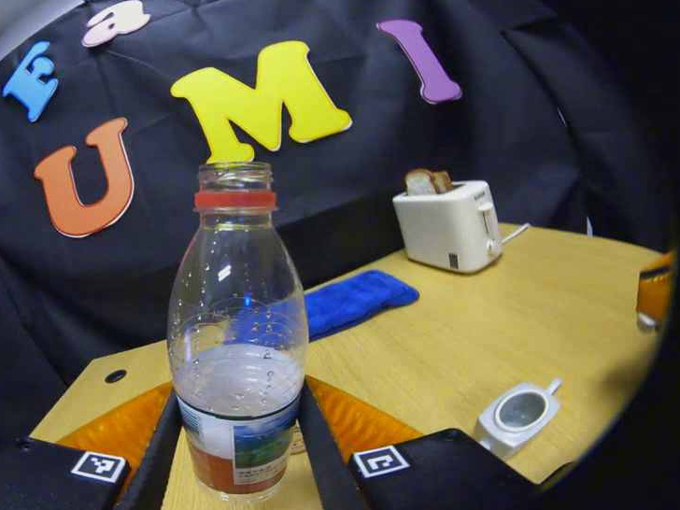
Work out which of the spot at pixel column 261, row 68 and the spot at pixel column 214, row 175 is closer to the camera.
the spot at pixel column 214, row 175
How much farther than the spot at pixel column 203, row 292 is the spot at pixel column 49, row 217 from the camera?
Approximately 35.8 centimeters.
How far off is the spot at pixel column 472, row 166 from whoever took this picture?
About 70.2 centimeters.
